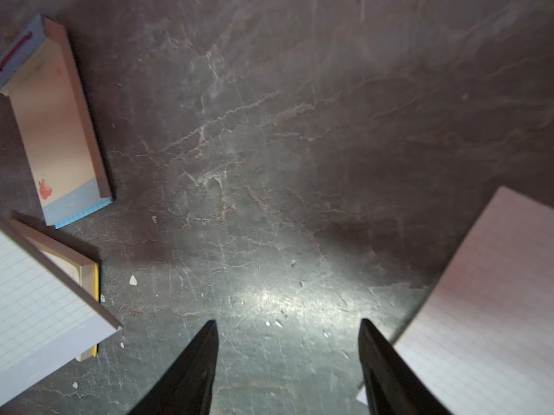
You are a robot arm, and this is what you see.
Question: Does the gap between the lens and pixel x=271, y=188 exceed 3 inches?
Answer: Yep.

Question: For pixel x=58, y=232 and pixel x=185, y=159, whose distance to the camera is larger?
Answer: pixel x=58, y=232

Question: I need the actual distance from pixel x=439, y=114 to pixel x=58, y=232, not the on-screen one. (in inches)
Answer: 13

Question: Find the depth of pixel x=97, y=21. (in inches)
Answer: 7

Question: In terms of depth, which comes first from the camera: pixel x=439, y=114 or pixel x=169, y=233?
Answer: pixel x=439, y=114

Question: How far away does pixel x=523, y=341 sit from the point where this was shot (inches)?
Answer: 4

